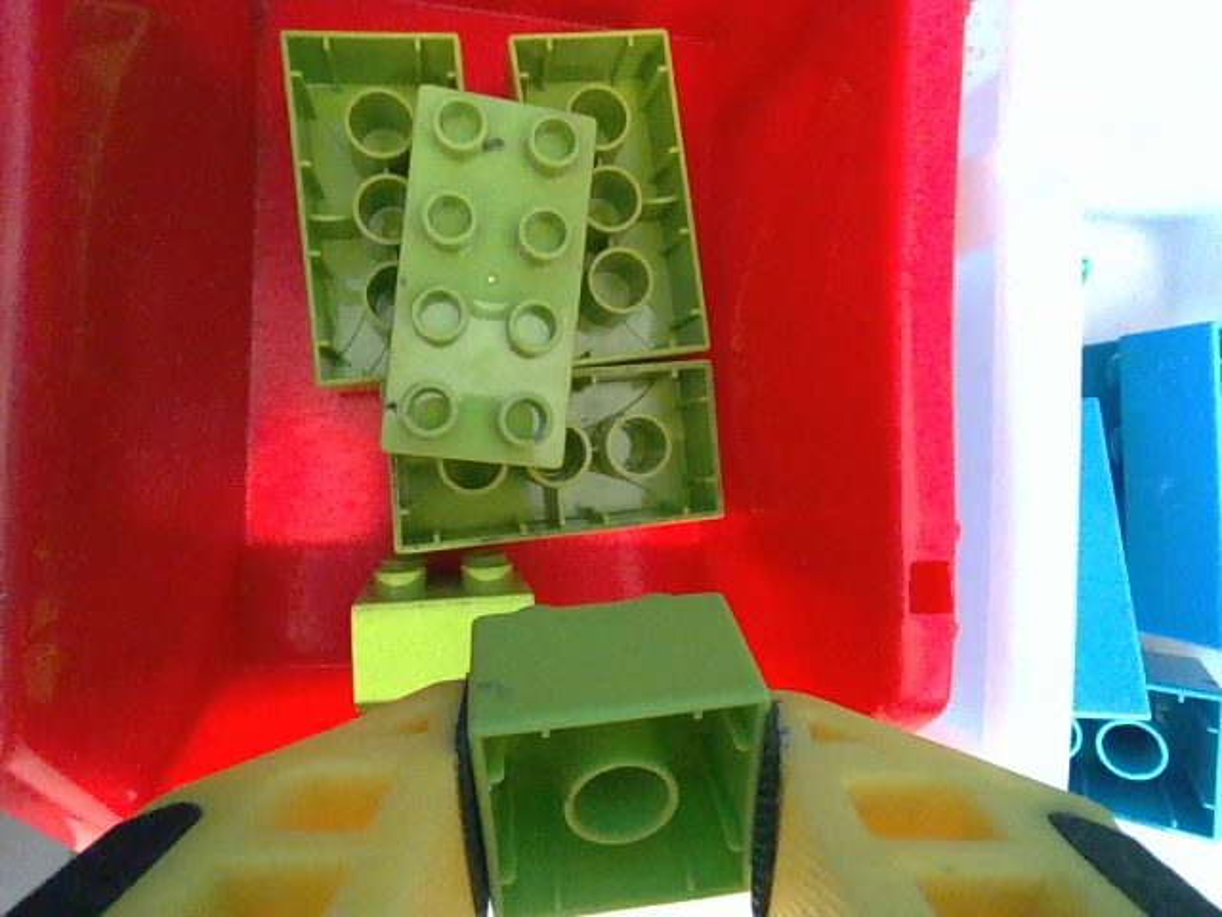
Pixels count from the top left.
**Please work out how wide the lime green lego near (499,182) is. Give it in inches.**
About 1.2 in.

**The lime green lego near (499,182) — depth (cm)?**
About 12.8 cm.

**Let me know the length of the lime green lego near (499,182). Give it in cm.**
About 6.2 cm.

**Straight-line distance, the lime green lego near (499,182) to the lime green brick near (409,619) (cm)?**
About 7.7 cm.

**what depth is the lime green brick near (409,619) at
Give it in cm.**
About 12.7 cm.

